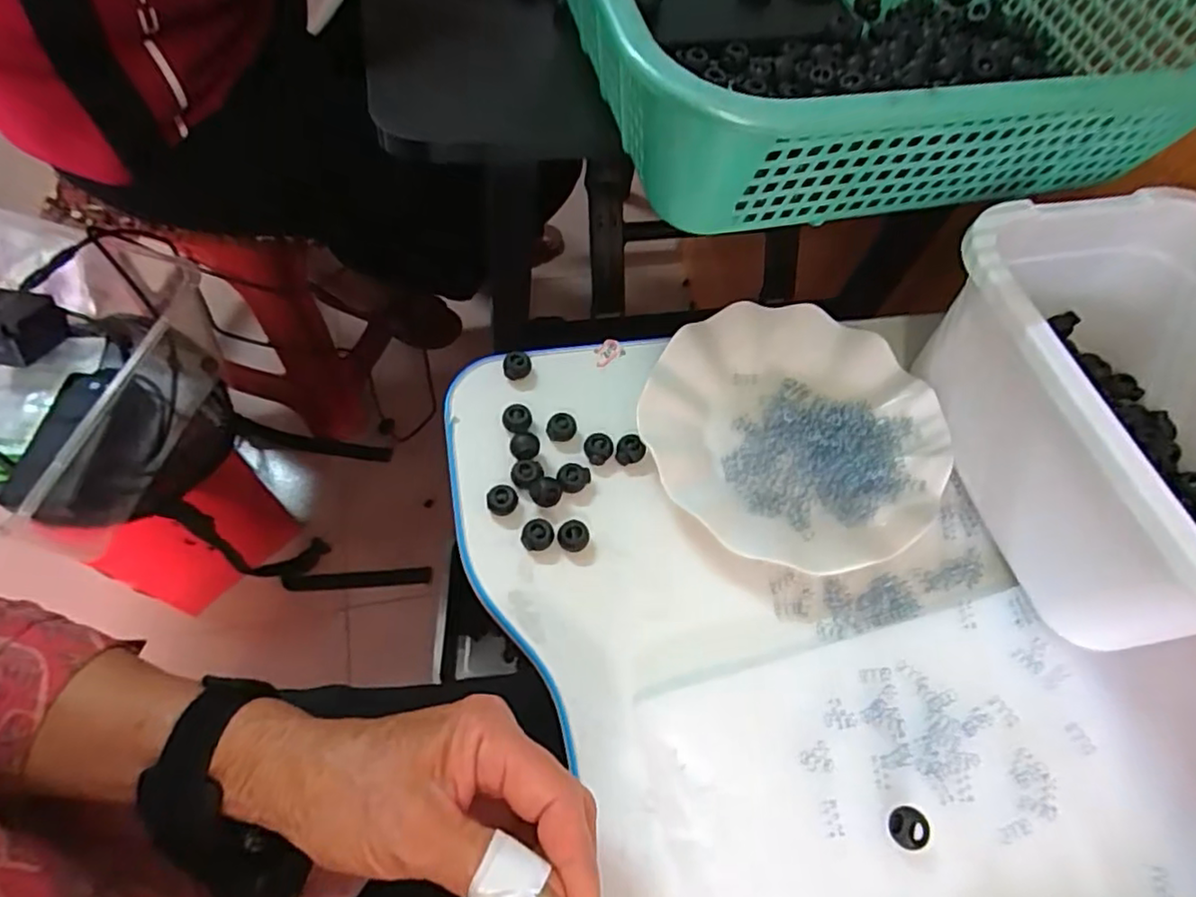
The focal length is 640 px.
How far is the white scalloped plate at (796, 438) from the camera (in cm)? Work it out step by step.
Opposite edges: (640, 438), (951, 438)
Physical size ≈ 19.5 cm
Size in the image = 951 − 640 = 311 px
Depth = focal length × physical size ÷ size in the image = 640 × 19.5 ÷ 311 = 40.1 cm
